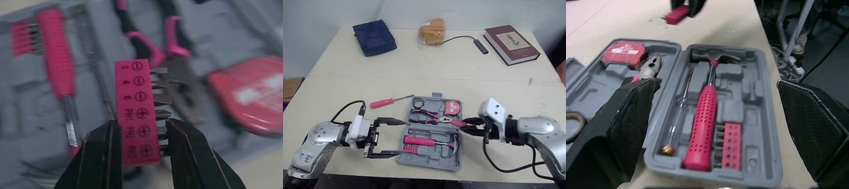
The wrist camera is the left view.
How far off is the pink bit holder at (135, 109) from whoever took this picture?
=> 9.9 cm.
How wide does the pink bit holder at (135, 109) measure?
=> 1.6 cm.
